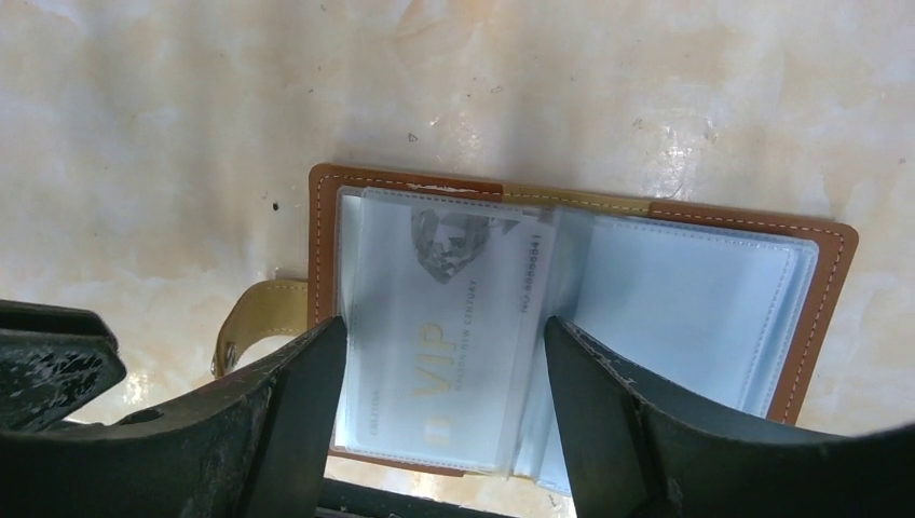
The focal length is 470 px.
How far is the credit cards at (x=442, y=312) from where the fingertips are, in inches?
0.3
